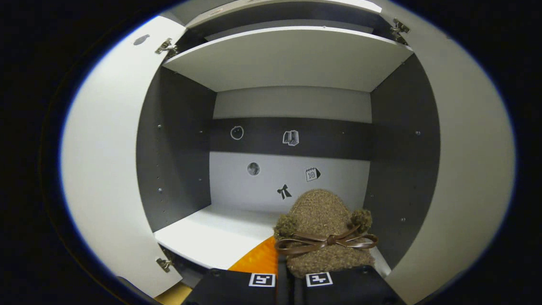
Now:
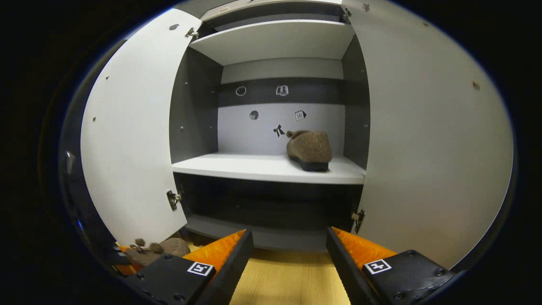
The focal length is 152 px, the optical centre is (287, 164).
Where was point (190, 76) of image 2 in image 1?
[166, 110]
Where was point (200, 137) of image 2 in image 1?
[185, 194]
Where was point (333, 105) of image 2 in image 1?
[356, 162]
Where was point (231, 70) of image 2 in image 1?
[225, 100]
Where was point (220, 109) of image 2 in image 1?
[211, 155]
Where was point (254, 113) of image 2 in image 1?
[253, 166]
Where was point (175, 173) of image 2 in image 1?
[160, 245]
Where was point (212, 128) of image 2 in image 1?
[202, 181]
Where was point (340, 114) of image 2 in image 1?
[363, 175]
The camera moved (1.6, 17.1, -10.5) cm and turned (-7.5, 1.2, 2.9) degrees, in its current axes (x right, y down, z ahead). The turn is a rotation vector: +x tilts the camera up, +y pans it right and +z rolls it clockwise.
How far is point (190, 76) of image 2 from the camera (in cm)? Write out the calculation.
Match in image 1: (166, 110)
Lens distortion: too large to triangulate
Estimated depth ≈ 33.7 cm
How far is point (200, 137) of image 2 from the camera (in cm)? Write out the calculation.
Match in image 1: (185, 194)
Lens distortion: too large to triangulate
Estimated depth ≈ 46.0 cm
